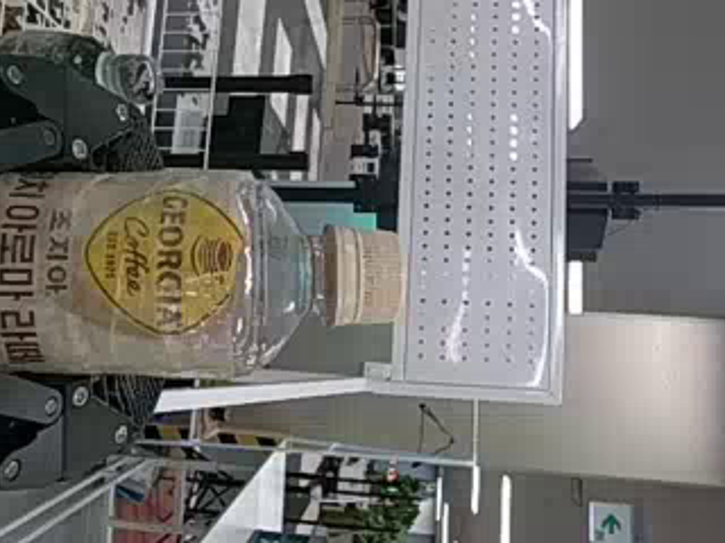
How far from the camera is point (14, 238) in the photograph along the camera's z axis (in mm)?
110

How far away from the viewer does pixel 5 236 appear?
11.0 cm

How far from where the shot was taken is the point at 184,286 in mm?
111

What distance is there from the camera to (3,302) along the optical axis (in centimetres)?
10.9

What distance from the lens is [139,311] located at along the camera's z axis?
0.11 m
